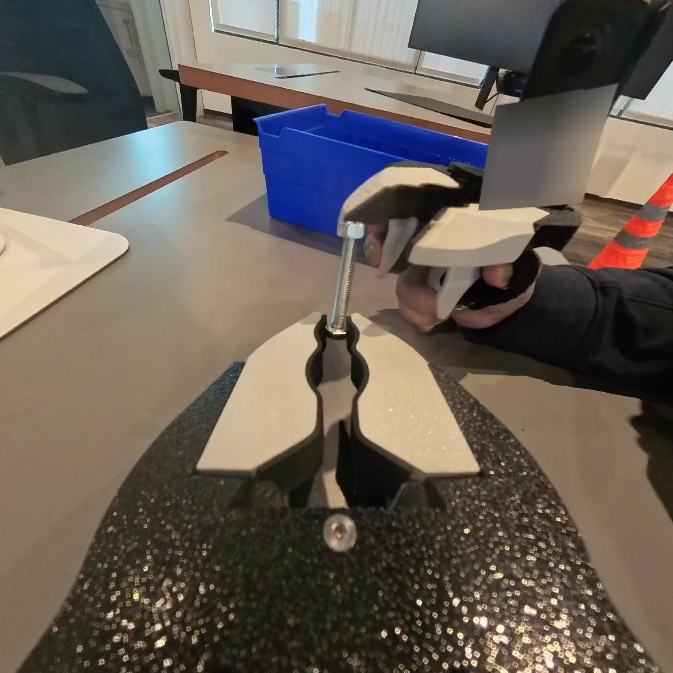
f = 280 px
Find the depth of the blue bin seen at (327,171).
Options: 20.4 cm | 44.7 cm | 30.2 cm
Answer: 30.2 cm
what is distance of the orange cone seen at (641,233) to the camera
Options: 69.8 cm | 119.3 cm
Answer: 119.3 cm
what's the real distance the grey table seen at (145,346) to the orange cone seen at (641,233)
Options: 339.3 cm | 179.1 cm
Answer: 179.1 cm
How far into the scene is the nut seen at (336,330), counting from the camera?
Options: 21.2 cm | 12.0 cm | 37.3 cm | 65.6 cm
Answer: 12.0 cm
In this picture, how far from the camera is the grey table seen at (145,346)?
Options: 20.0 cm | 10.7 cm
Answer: 20.0 cm
